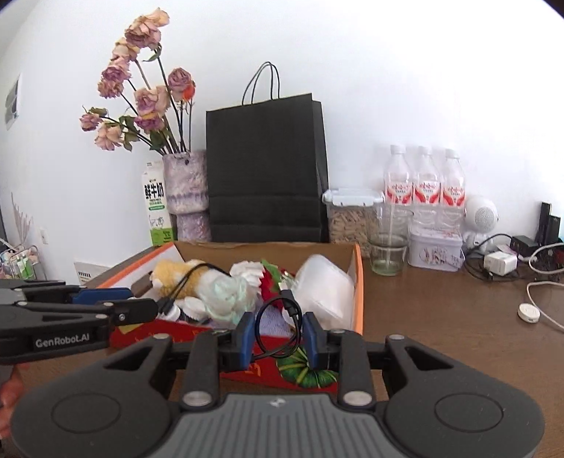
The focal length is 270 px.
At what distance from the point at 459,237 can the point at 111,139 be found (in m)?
0.77

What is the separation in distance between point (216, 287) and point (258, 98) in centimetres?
49.6

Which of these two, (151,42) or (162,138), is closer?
(151,42)

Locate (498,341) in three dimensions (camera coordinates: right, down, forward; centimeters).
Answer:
(27.5, 13.3, 24.1)

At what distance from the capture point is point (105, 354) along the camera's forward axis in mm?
276

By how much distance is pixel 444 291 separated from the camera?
1.236 feet

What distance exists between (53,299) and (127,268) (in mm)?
204

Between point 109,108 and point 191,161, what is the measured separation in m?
0.54

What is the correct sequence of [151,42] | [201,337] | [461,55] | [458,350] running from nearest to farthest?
[201,337], [458,350], [151,42], [461,55]

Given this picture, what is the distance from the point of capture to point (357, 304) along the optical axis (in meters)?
0.24

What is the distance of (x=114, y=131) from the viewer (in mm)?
531

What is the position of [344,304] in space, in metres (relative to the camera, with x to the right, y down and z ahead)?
(0.061, 0.073, 0.253)

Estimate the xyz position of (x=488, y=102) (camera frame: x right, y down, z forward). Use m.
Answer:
(0.473, -0.305, 0.443)

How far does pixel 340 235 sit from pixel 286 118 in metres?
0.25

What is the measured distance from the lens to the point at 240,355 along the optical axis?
88 millimetres

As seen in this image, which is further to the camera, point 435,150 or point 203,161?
point 203,161

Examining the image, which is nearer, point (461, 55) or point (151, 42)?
point (151, 42)

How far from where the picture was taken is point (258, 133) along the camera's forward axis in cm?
53.7

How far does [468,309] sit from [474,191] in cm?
32.9

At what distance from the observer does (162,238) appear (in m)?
0.70

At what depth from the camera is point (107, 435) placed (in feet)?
0.11

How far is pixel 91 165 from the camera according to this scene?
0.88 m

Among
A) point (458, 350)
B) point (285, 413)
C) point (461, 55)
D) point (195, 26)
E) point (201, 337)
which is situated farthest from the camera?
point (195, 26)
